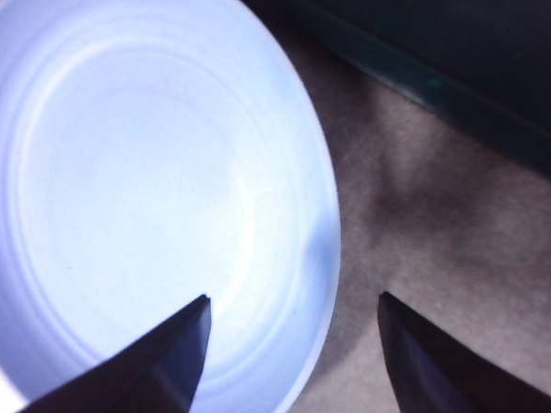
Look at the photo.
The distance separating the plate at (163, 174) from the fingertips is 8.6 cm.
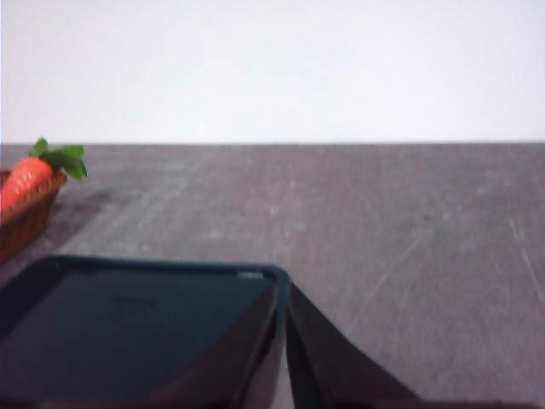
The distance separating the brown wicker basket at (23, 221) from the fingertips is 39.3 cm.
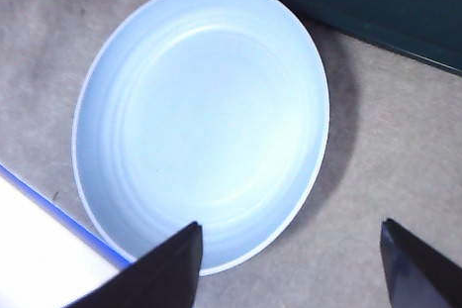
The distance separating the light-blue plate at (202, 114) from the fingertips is 21.7 cm.
